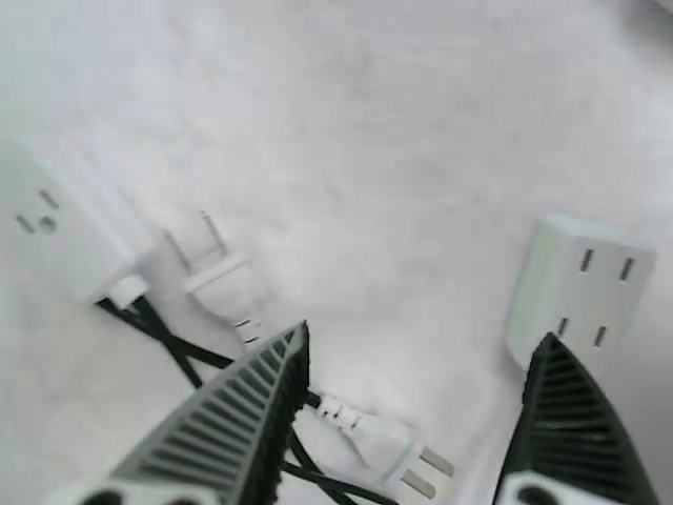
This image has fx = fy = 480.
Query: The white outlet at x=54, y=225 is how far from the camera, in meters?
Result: 0.150 m
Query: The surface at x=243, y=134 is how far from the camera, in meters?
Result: 0.139 m
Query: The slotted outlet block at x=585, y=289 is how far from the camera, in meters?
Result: 0.155 m
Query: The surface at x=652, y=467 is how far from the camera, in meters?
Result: 0.181 m
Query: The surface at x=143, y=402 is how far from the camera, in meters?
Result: 0.175 m
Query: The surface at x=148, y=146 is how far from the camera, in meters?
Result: 0.142 m
